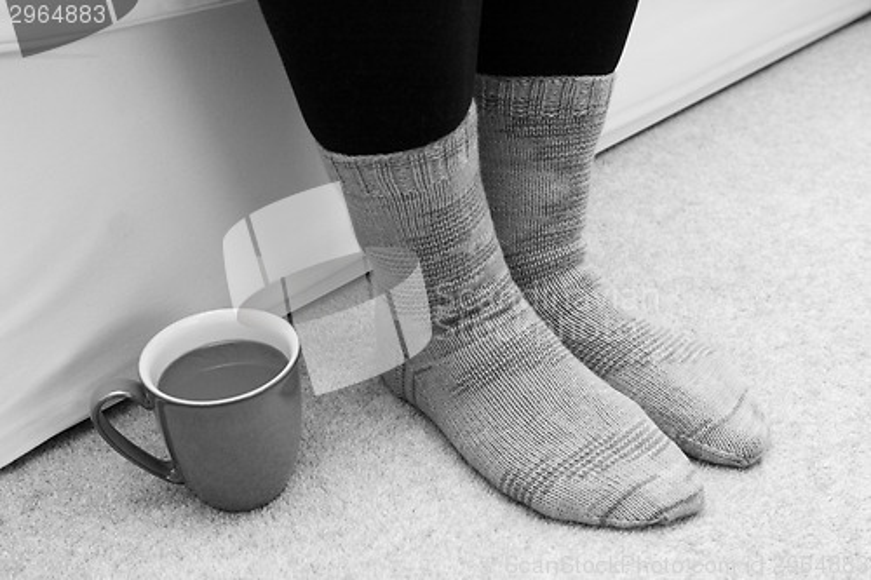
<question>What's the 3D distance the mug rim at (195,321) to the knitted sock at (504,350)? (in metres) Roughly is fine. Leave out the unit.</question>
<answer>0.18</answer>
<question>Which one is closer up, point (671,255) or the mug at (218,427)?</question>
<answer>mug at (218,427)</answer>
<question>What's the length of the vector from the mug at (218,427) to point (671,255)? (in metres) Roughly is fine. Leave out the unit.</question>
<answer>0.40</answer>
<question>Which is nearer to the camera, would you say: the mug rim or point (645,295)?</question>
<answer>mug rim</answer>
<question>Please report the distance between the lens and point (459,319). (in metres) Roughly is fine. Leave out the unit.</question>
<answer>0.87</answer>
